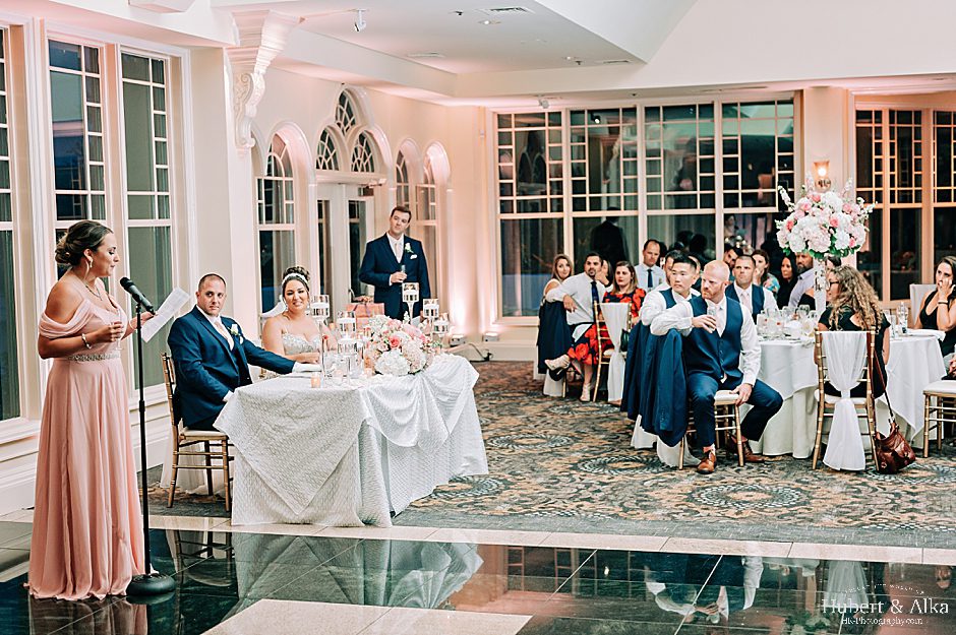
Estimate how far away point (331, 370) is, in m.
7.60
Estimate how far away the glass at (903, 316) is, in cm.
1001.0
